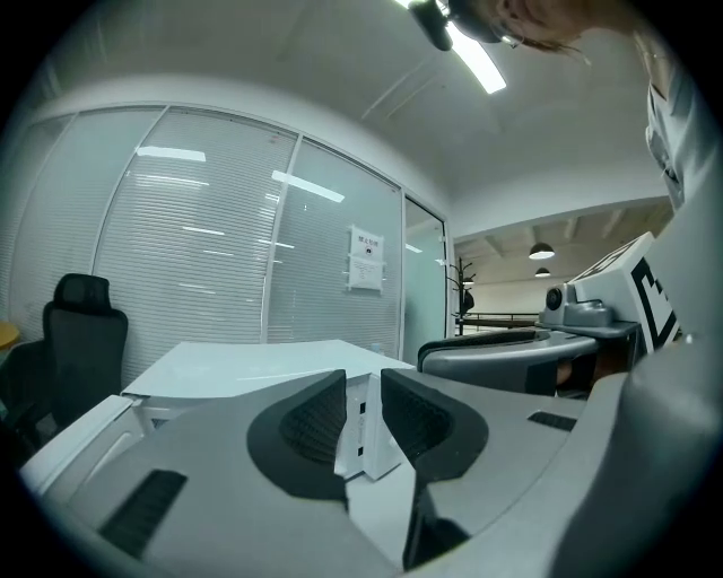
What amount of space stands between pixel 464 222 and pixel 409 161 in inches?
40.73

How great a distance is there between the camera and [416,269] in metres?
1.637

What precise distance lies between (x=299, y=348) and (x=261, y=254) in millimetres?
666

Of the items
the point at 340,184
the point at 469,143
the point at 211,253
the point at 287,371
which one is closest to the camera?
the point at 287,371

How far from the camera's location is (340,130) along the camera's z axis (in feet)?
3.845

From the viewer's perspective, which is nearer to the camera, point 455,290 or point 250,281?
point 250,281

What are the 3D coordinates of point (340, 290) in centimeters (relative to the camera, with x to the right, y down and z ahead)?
(-14.6, 2.2, 110.8)

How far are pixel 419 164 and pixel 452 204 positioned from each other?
2.405 ft

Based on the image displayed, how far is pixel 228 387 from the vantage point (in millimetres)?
165

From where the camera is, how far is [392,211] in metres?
1.446

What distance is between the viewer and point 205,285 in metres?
0.663

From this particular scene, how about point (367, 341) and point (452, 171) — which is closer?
point (367, 341)

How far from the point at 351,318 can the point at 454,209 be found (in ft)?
6.817

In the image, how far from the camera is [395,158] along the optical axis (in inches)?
60.88

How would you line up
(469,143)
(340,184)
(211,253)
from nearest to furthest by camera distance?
1. (211,253)
2. (340,184)
3. (469,143)

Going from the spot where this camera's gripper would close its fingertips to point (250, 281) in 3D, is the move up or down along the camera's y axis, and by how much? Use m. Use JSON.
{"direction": "up", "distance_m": 0.083}

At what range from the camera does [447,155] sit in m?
2.009

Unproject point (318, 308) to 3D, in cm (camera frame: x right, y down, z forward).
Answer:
(-27.2, 13.1, 101.0)

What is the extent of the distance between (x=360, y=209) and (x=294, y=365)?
3.999 feet

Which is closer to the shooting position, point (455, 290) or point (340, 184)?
point (340, 184)

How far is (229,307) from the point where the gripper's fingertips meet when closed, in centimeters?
92.2

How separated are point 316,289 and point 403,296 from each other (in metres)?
0.762

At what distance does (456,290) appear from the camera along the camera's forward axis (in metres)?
1.931

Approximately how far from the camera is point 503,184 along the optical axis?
156.7 cm

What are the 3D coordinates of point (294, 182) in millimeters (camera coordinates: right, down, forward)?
(-440, -677, 951)

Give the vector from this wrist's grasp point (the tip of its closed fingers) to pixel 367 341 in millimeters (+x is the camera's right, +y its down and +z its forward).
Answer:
(27, 343, 1097)

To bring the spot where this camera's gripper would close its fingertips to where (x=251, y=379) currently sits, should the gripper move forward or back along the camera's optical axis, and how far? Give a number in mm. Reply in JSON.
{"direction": "forward", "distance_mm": 91}
